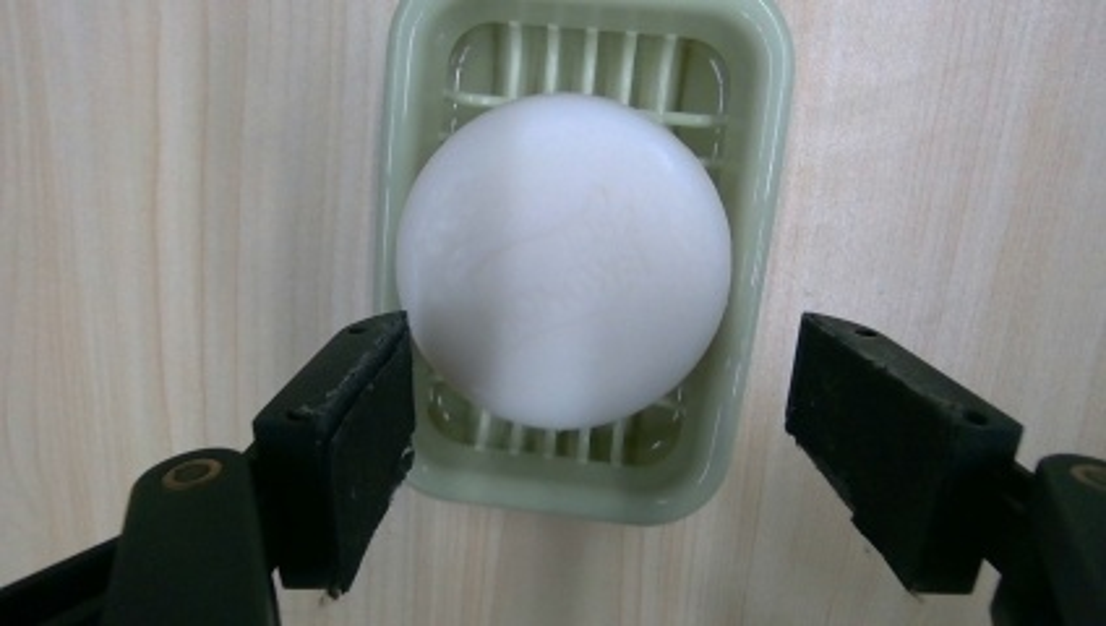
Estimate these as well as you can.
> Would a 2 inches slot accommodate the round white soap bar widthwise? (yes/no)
No
